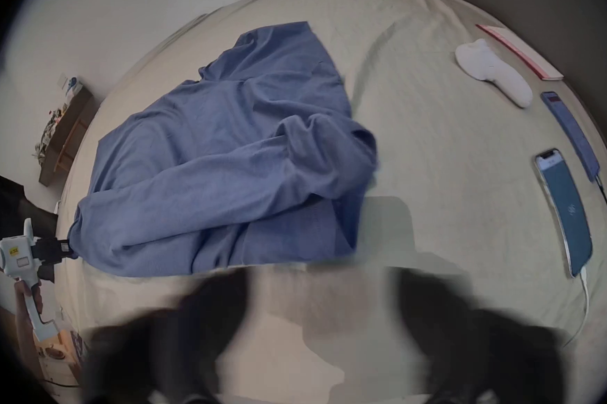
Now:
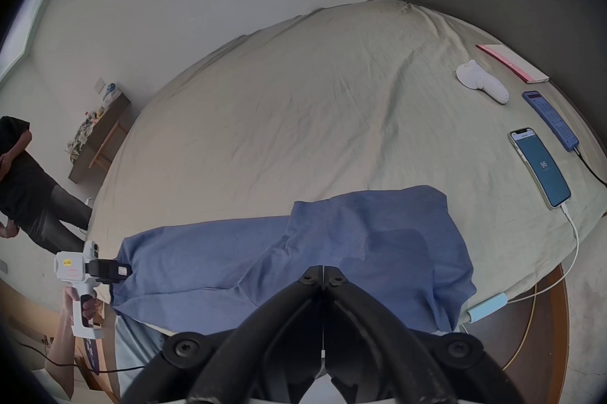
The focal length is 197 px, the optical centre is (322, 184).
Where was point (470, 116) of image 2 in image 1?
[480, 124]
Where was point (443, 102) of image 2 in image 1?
[438, 98]
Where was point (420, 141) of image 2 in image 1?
[397, 170]
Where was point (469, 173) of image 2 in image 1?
[475, 235]
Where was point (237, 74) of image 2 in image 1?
[179, 60]
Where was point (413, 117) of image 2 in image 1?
[389, 123]
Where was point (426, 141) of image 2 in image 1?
[407, 170]
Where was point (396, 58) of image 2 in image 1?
[370, 30]
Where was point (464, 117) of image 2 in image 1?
[471, 125]
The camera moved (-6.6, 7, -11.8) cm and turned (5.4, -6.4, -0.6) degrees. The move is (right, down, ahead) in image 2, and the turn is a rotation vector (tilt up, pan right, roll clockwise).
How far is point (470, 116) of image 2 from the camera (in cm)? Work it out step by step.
Match in image 1: (480, 124)
Lens distortion: too large to triangulate
Depth by eye ≈ 27.0 cm
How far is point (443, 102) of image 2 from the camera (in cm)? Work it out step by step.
Match in image 1: (438, 98)
Lens distortion: too large to triangulate
Depth by eye ≈ 30.0 cm
